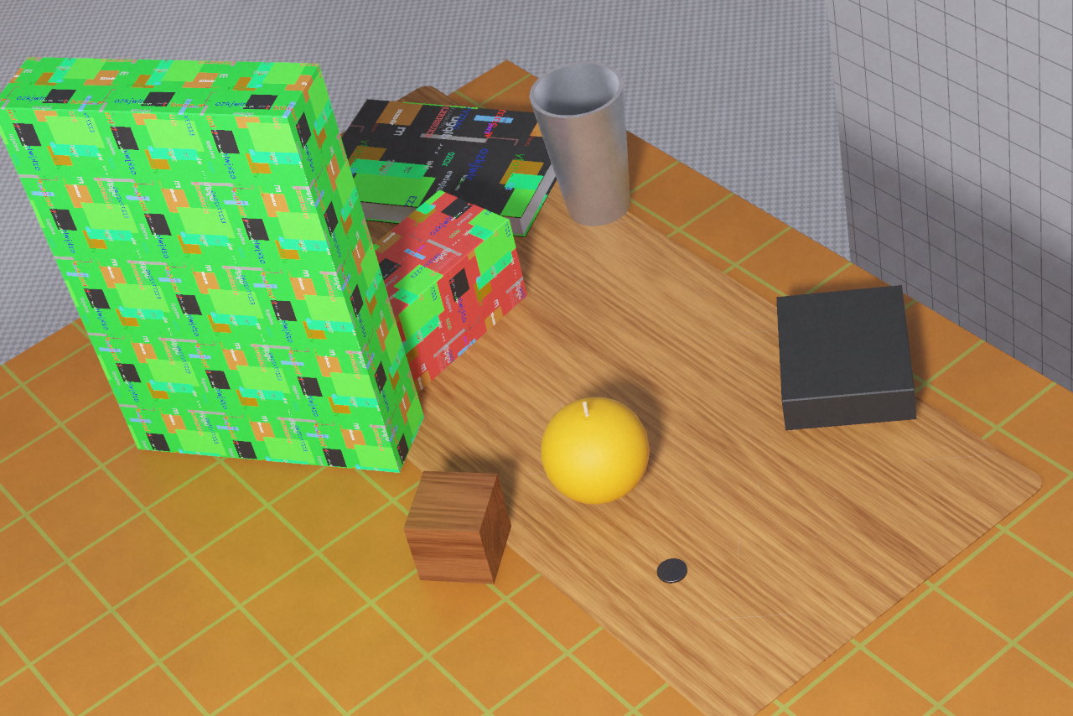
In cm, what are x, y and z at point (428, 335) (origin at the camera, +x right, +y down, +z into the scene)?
(-7.2, -1.5, 136.4)

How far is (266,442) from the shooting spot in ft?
4.400

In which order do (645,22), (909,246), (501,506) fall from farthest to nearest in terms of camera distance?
(645,22) → (909,246) → (501,506)

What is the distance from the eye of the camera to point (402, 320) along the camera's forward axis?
1338 mm

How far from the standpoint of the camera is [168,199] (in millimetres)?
1205

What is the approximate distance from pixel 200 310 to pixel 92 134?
5.47 inches

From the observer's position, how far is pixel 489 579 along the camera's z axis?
1.238 meters

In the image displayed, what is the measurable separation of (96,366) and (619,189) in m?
0.396

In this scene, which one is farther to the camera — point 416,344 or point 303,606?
point 416,344

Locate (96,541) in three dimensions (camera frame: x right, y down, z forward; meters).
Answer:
(-0.287, 0.120, 1.331)

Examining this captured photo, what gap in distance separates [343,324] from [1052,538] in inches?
17.35

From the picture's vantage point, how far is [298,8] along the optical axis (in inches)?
136.31

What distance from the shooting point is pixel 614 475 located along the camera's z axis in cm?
123.7

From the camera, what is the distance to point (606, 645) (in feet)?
3.914

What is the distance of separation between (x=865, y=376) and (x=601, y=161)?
0.882 ft

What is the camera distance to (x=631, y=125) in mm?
3056

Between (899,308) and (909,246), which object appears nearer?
(899,308)
